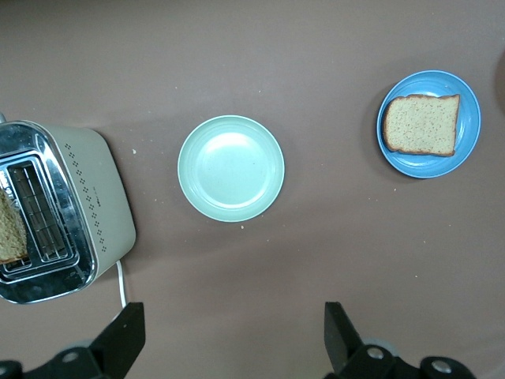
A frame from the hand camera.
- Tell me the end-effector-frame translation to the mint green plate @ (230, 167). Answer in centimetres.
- Go 3.7 centimetres left, 7.3 centimetres up and 42.8 centimetres forward.
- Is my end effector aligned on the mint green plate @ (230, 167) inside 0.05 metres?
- no
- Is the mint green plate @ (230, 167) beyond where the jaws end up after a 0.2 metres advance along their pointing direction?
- yes
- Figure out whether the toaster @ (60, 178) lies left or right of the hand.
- Left, no doubt.
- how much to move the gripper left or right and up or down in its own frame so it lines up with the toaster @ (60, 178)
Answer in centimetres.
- The sideways and vertical offset from the gripper's axis to the toaster @ (60, 178) is 25.2 centimetres left and 6.0 centimetres up.
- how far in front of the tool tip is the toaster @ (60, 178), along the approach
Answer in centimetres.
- Roughly 25.0 centimetres.
